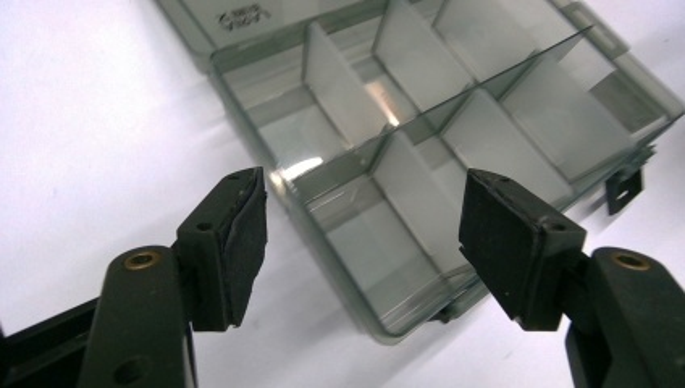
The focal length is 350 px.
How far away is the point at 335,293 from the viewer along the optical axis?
15.5 cm

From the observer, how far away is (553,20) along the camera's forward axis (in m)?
0.20

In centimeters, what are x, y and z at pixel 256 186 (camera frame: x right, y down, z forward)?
(-2.3, -0.2, 9.3)

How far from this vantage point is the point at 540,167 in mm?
149

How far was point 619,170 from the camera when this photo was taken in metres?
0.17

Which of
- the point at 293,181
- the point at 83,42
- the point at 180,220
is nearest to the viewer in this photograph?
the point at 293,181

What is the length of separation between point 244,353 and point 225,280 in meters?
0.08

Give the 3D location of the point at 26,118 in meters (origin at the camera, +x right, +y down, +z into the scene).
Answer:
(-0.147, -0.035, 0.162)

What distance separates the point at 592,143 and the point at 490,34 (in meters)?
0.08

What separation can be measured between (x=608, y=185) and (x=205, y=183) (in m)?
0.20

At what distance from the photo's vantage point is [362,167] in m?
0.17

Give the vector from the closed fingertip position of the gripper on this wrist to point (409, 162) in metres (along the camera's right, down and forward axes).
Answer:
(0.017, -0.015, 0.030)

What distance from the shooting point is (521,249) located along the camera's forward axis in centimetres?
7.6

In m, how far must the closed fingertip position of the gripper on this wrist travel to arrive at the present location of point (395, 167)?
0.05

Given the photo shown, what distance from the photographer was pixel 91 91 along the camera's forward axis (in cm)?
17.3

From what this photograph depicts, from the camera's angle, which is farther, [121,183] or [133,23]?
[133,23]

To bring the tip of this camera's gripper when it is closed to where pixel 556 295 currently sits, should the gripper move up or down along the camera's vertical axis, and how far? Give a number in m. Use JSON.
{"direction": "down", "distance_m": 0.019}

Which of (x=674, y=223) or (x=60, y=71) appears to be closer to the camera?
(x=60, y=71)

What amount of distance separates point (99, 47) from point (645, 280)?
0.777 ft

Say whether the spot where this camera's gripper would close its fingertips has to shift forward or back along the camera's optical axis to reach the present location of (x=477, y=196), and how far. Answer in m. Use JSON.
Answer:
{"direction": "back", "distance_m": 0.020}

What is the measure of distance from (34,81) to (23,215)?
0.230 feet

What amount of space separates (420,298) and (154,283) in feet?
0.40

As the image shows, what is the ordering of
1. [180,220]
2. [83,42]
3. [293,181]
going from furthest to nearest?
[83,42], [180,220], [293,181]

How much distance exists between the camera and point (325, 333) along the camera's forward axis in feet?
0.48

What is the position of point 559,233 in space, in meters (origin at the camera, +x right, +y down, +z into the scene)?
(0.043, 0.008, 0.069)

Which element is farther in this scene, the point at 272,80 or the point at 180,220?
the point at 272,80

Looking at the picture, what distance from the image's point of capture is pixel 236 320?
0.08 meters
